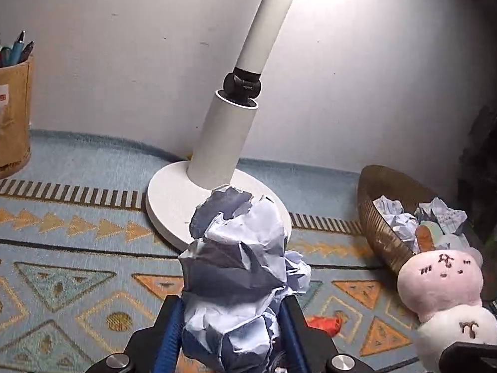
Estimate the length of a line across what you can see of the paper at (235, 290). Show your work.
Real size ≈ 6.7 cm
Edges: (207, 366), (269, 200)
Size in the image = √((269 − 207)² + (366 − 200)²) = 177 px
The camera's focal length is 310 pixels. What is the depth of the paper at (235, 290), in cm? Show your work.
Distance = focal length × real size ÷ size in the image = 310 × 6.7 ÷ 177 = 11.7 cm
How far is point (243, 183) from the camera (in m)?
0.362
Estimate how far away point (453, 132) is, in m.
0.440
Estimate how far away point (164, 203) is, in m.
0.291
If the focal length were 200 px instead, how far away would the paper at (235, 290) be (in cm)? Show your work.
Distance = focal length × real size ÷ size in the image = 200 × 6.7 ÷ 177 = 7.6 cm
